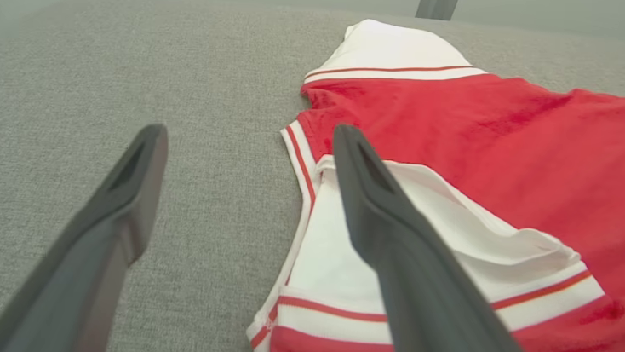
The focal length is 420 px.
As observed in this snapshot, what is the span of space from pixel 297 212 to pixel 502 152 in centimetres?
15.2

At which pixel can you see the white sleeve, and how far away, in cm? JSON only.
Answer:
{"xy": [504, 253], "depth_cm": 23.3}

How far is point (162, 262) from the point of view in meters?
0.212

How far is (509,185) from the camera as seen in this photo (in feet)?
0.932

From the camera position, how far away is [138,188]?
0.080 m

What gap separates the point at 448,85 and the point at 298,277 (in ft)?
0.687

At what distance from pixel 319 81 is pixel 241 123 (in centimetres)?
7.3

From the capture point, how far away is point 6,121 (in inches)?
10.19

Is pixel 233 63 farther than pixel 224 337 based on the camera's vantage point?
Yes

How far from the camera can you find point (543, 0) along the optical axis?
33.14 inches

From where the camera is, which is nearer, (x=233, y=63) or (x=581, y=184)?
(x=581, y=184)

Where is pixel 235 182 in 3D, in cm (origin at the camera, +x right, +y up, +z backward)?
(-4.7, -0.4, -25.4)

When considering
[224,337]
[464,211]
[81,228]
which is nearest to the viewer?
[81,228]

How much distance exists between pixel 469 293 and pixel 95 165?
234mm

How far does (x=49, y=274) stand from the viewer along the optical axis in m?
0.063

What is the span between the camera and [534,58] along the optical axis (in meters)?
0.452

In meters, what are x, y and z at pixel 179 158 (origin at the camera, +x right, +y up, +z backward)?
(-0.085, 0.011, -0.259)

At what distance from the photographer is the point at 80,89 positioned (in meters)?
0.297
